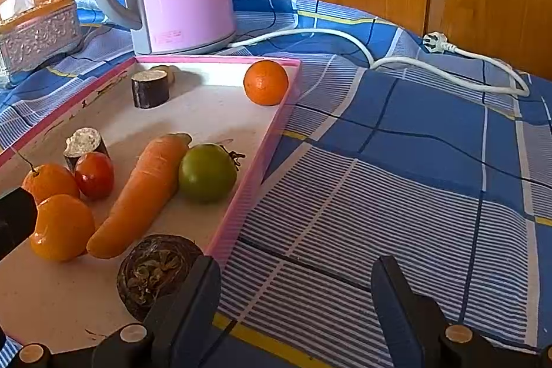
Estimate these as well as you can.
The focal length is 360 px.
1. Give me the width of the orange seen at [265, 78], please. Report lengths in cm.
approx. 3.7 centimetres
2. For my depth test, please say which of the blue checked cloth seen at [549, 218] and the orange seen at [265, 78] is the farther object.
the orange
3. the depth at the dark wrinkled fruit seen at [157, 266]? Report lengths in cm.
approx. 14.0 centimetres
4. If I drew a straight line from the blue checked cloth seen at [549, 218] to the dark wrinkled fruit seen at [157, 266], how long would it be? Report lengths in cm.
approx. 24.9 centimetres
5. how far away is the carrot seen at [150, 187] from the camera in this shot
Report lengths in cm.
approx. 18.7 centimetres
